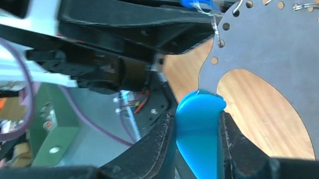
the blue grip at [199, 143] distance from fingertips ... 16 mm
